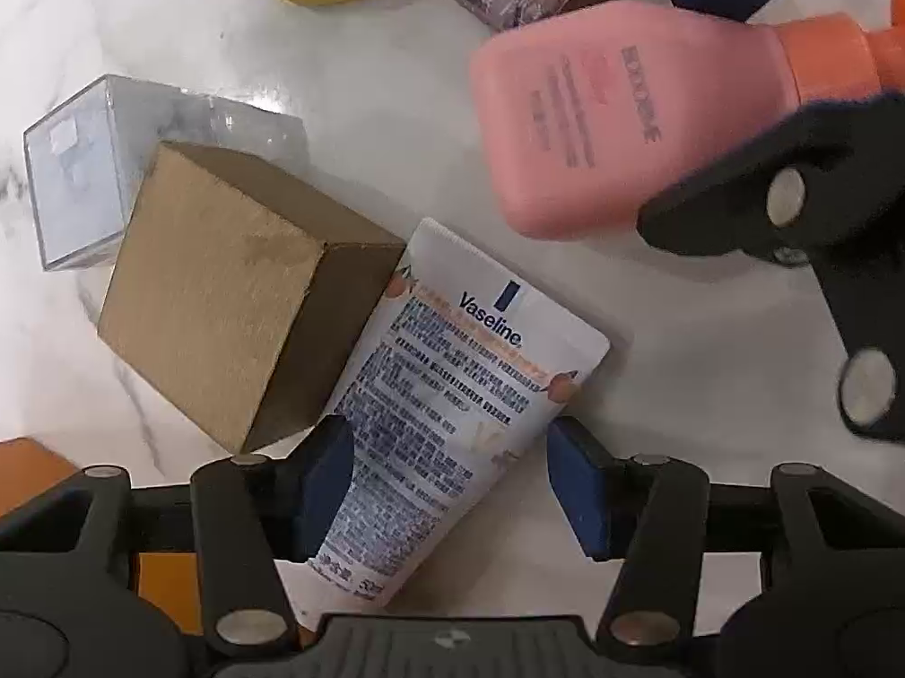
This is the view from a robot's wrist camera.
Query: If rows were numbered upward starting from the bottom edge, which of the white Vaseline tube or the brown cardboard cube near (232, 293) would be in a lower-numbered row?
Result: the white Vaseline tube
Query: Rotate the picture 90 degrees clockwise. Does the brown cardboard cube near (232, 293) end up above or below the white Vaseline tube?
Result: above
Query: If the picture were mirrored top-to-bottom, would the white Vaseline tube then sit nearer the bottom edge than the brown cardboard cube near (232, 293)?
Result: no
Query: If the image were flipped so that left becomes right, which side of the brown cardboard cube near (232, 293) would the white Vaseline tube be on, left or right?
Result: left
